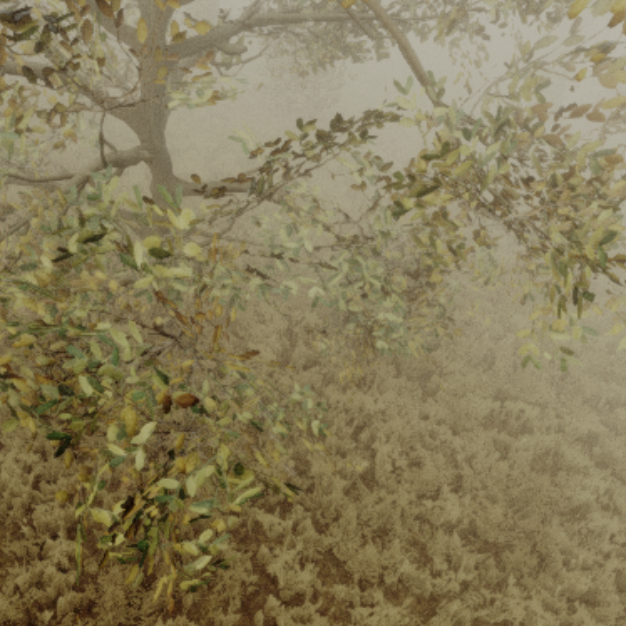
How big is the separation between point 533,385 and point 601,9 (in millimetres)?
5991

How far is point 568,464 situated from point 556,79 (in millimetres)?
22318

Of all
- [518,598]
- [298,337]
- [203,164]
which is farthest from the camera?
[203,164]

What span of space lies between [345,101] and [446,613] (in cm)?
2002

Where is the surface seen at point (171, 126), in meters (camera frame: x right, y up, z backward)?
(-4.18, 5.54, -15.79)

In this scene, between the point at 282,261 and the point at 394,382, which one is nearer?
the point at 282,261

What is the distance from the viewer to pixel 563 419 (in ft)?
30.6

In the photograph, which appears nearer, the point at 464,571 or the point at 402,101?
the point at 402,101

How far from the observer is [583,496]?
25.7 feet

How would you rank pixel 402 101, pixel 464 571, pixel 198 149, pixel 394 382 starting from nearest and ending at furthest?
1. pixel 402 101
2. pixel 464 571
3. pixel 394 382
4. pixel 198 149

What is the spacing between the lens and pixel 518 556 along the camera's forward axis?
6.63m

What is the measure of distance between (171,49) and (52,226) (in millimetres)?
3270

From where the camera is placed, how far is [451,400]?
8521 mm

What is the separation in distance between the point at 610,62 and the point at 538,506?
18.9 feet

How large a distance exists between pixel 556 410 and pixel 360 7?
291 inches

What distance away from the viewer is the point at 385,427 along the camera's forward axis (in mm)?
7809

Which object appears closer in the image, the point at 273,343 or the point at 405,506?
the point at 405,506

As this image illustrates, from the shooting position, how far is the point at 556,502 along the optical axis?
789 centimetres

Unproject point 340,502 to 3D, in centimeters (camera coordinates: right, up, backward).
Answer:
(36, -247, -701)

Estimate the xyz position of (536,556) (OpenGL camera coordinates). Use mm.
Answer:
(2917, -3169, -7025)

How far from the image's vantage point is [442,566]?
21.0 feet

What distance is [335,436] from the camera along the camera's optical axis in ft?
25.5

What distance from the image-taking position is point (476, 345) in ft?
33.8
